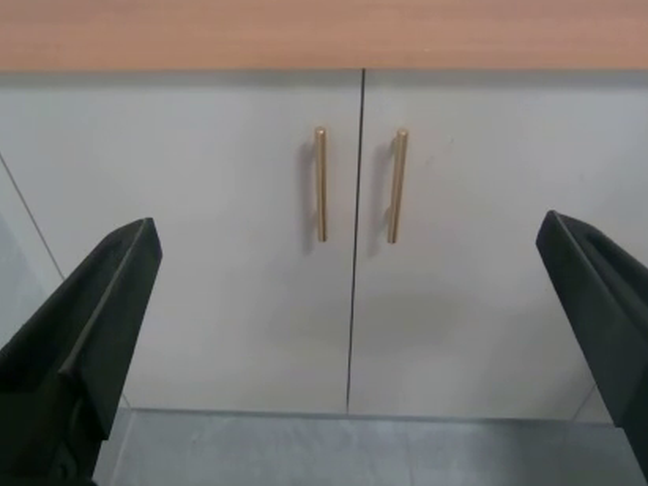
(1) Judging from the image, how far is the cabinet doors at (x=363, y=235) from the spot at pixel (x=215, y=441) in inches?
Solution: I'd say 23 inches.
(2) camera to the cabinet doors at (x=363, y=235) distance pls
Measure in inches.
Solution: 24 inches.
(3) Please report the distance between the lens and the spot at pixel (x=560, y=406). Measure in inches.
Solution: The spot at pixel (x=560, y=406) sits about 35 inches away.
